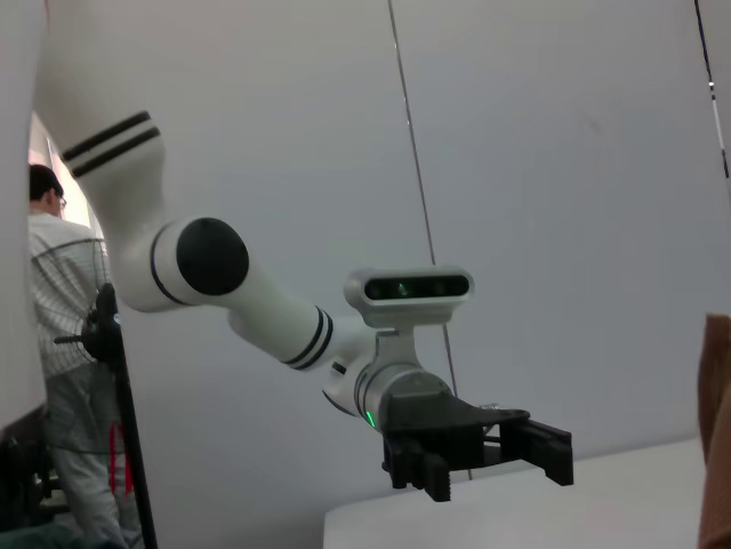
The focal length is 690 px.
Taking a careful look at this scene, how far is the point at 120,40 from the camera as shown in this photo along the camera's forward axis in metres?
0.881

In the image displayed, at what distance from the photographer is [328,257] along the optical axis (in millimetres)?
892

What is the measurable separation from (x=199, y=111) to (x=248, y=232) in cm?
16.5

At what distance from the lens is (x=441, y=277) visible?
20.40 inches

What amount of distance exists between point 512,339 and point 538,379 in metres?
0.063

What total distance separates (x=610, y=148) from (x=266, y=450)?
23.12 inches

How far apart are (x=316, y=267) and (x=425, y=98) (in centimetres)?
25.5

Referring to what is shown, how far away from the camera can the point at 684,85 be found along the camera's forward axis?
2.841 ft

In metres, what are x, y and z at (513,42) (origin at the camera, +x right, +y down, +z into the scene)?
(0.176, -0.293, 0.876)

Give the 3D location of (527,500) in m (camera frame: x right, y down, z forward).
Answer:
(0.183, 0.267, 0.828)

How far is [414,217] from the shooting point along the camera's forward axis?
2.911ft

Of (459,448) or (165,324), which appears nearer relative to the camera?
(459,448)

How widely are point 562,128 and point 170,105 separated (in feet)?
1.632

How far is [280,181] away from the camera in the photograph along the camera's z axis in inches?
35.00

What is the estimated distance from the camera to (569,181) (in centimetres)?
88.2

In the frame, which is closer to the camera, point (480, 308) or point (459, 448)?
point (459, 448)

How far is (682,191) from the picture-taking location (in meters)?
0.875

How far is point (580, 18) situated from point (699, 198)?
10.59 inches

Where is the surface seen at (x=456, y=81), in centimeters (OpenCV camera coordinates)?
(10.5, -24.6, 88.0)

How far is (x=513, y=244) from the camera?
0.888 m

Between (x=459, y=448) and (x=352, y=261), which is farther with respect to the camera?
(x=352, y=261)
